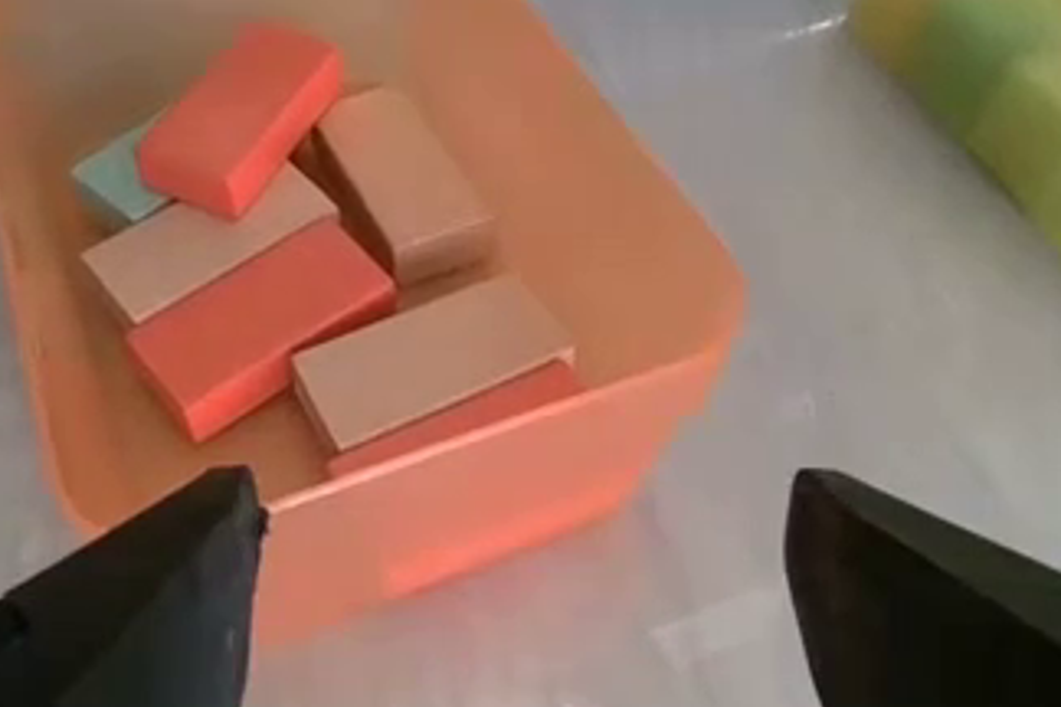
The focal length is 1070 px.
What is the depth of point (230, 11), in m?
0.296
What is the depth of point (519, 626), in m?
0.225
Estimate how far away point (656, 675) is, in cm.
21.8
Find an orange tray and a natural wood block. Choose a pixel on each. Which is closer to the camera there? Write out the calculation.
Orange tray: at (99, 4), depth ≈ 28.1 cm
Natural wood block: at (384, 378), depth ≈ 24.3 cm
Comparison: 24.3 < 28.1
Closer: natural wood block
